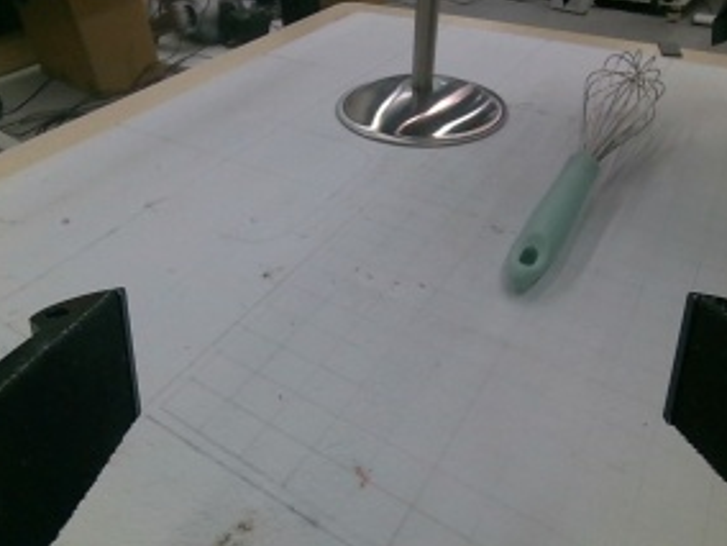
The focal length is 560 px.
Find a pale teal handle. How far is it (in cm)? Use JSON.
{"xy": [536, 249], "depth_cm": 30.5}
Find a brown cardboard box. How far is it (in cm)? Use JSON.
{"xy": [83, 8], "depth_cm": 191.9}
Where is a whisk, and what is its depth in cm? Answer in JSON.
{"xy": [623, 88], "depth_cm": 51.9}
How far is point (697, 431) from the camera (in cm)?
8.6
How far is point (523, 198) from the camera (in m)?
0.38
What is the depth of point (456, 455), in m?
0.23
